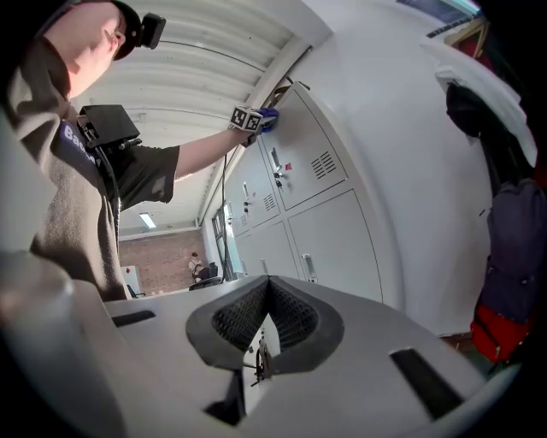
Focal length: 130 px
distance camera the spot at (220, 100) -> About 44.0 in
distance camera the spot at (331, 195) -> About 13.9 in
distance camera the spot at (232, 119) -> About 14.2 in
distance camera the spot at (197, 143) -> About 13.5 in
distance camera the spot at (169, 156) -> About 12.0 in
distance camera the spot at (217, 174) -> About 86.0 in
